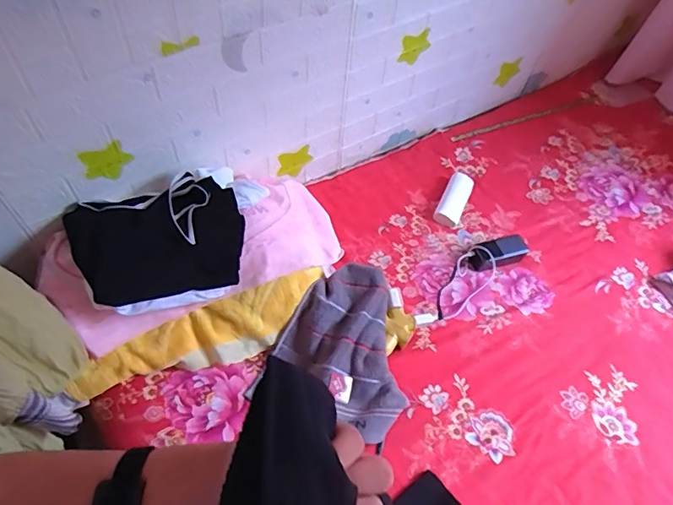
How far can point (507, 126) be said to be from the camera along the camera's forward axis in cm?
140.1

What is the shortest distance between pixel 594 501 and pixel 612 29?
1302 millimetres

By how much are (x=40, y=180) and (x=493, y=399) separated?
37.02 inches

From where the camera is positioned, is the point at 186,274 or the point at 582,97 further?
the point at 582,97

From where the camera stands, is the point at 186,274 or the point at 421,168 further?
the point at 421,168

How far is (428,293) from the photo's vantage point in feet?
3.55

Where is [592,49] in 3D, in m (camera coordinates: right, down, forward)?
(0.773, -0.616, 1.525)

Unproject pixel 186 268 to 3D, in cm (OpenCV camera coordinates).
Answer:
(-26.8, 2.8, 86.2)

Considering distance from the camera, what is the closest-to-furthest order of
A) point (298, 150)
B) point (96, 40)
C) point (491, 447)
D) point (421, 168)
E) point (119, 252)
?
1. point (96, 40)
2. point (119, 252)
3. point (491, 447)
4. point (298, 150)
5. point (421, 168)

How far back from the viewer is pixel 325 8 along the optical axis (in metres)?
0.89

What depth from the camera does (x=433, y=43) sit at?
1105mm

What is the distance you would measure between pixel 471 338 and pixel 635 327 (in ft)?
1.29

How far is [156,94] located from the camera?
0.81 m

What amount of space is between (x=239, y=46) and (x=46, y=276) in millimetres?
528

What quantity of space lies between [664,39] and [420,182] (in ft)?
2.80

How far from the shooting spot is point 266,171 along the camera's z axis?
3.628 feet

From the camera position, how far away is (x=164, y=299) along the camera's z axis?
843 mm

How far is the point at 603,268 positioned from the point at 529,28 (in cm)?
62.8

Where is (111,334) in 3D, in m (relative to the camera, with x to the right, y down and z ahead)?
(-0.401, 0.147, 0.856)

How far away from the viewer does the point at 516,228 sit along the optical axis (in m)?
1.25

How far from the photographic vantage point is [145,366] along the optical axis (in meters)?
0.87

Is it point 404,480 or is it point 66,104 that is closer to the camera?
point 66,104

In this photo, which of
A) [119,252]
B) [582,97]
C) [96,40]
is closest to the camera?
[96,40]
